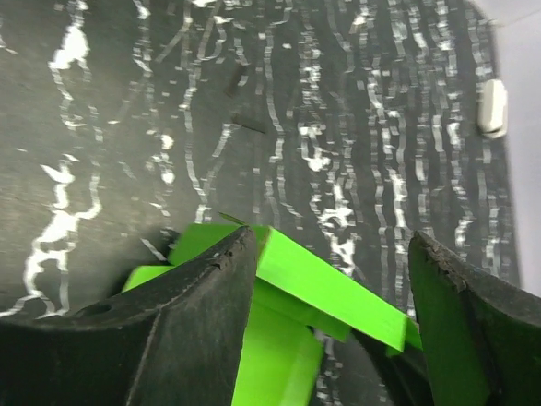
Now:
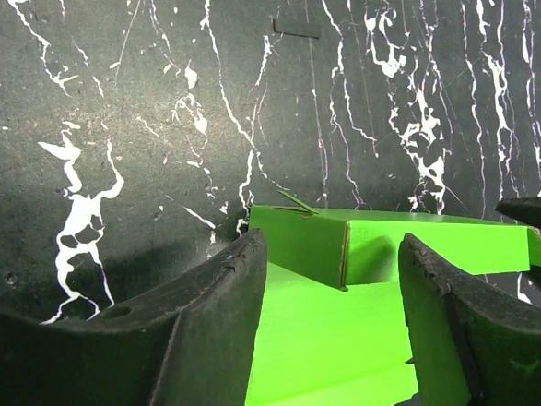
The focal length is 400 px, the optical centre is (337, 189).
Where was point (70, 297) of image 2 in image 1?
[32, 295]
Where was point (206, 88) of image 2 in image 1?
[177, 151]
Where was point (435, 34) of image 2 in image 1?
[353, 147]
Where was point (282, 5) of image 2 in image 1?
[241, 106]
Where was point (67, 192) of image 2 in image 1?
[52, 207]
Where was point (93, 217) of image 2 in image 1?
[69, 231]
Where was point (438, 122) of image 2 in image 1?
[351, 212]
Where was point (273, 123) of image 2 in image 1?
[222, 187]
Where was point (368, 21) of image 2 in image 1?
[301, 128]
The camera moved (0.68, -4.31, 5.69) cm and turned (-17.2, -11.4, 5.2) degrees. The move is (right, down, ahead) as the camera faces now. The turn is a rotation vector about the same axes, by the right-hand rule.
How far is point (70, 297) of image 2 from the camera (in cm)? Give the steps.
Same point in image 1: (32, 295)
Lens distortion: small
Without the rotation = (32, 295) rotated by (17.2, 11.4, -5.2) degrees = (155, 187)
Disparity in y = 187 - 297 = -110 px
Pixels from centre = 187 - 189 = -2 px
Depth = (focal length * move down - pixels from centre * move ahead) / disparity = (400 * (-4.31) - (-2) * 5.69) / (-110) = (-1724 - (-11.38)) / (-110) = -1712.62 / (-110) = 15.6 cm
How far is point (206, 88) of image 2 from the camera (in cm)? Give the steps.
Same point in image 1: (177, 151)
Lens distortion: small
Without the rotation = (177, 151) rotated by (17.2, 11.4, -5.2) degrees = (248, 40)
Disparity in y = 40 - 88 = -48 px
Pixels from centre = 40 - 189 = -149 px
Depth = (focal length * move down - pixels from centre * move ahead) / disparity = (400 * (-4.31) - (-149) * 5.69) / (-48) = (-1724 - (-847.81)) / (-48) = -876.19 / (-48) = 18.3 cm
